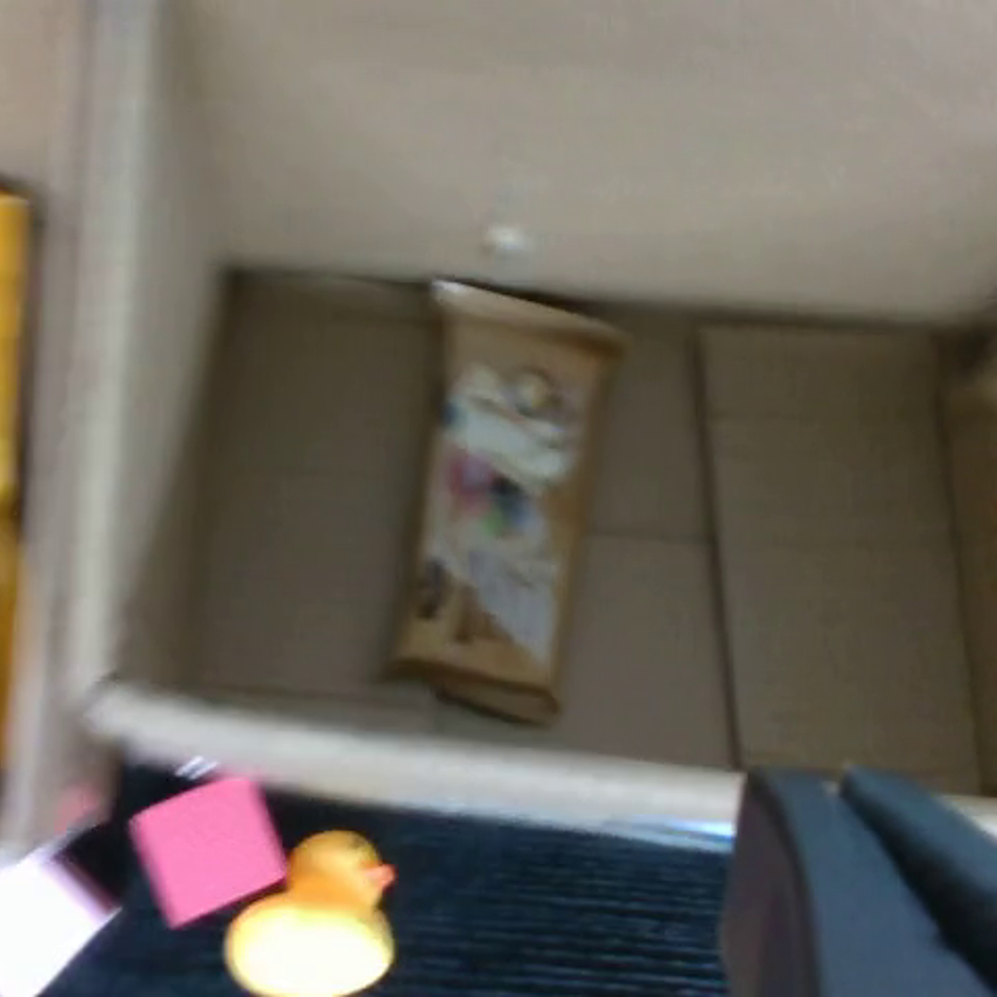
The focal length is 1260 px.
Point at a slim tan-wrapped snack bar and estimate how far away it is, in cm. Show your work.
Pixel: (501, 501)
Endpoints: (457, 699), (530, 305)
Size in pixels = √((530 − 457)² + (699 − 305)²) = 401 px
True size ≈ 14.8 cm
Distance from the camera = focal length × true size / size in pixels = 1260 × 14.8 / 401 = 46.5 cm
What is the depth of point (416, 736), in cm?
43.9
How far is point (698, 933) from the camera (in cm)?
43.2
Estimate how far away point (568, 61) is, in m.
0.341
